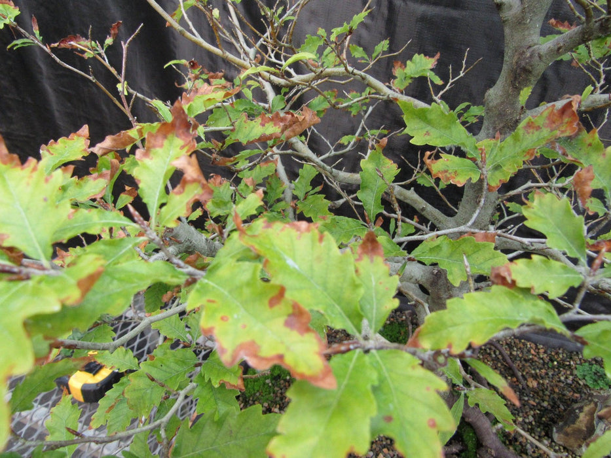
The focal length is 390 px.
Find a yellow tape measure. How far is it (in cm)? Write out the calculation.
Position in the image: (90, 382)
Edges: (59, 385), (122, 374)
Apparent size = sqrt((122 - 59)^2 + (385 - 374)^2) = 64 px
Real size ≈ 7.3 cm
Depth = focal length * real size / apparent size = 390 * 7.3 / 64 = 44.5 cm
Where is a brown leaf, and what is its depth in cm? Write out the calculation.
Position in the image: (287, 123)
Edges: (248, 142), (317, 116)
Apparent size = sqrt((317 - 248)^2 + (142 - 116)^2) = 74 px
Real size ≈ 5.3 cm
Depth = focal length * real size / apparent size = 390 * 5.3 / 74 = 27.9 cm
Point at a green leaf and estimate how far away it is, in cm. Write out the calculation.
Position in the image: (108, 290)
Edges: (35, 333), (168, 262)
Apparent size = sqrt((168 - 35)^2 + (333 - 262)^2) = 151 px
Real size ≈ 5.9 cm
Depth = focal length * real size / apparent size = 390 * 5.9 / 151 = 15.2 cm
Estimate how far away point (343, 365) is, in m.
0.154
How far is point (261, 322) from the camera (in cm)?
14.7
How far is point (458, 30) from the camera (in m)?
0.483
